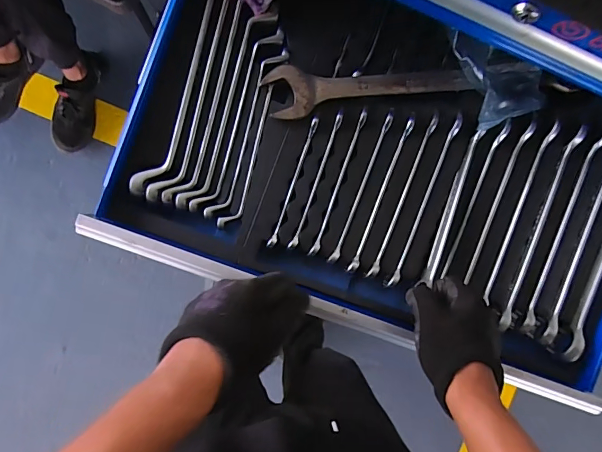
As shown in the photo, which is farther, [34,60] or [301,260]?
[34,60]

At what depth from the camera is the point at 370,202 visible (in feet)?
1.499

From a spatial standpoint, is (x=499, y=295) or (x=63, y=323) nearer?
(x=499, y=295)

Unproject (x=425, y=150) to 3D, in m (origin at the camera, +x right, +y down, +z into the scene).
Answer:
(0.140, -0.084, 0.457)

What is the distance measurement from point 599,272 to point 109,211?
0.553 metres

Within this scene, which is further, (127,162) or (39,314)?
(39,314)

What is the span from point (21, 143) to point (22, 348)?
0.560 metres

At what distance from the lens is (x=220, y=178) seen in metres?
0.438

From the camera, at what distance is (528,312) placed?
0.473m

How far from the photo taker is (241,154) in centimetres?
44.1

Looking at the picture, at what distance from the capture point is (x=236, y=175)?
441mm

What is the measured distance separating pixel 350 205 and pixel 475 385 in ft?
0.699

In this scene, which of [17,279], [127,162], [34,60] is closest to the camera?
[127,162]

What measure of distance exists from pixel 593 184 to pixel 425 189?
20.4 centimetres

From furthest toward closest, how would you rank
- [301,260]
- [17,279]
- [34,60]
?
[17,279]
[34,60]
[301,260]

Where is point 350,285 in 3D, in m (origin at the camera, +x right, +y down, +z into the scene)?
(0.057, 0.068, 0.470)

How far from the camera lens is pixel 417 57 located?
0.456m

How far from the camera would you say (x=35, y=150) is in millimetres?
1132

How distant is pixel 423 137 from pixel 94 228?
35.6cm

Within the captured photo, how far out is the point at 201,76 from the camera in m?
0.428

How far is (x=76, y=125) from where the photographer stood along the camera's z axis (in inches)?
43.59

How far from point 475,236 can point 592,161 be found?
165 millimetres

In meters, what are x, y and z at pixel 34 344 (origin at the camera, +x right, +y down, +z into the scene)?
(-0.735, 0.327, 1.140)
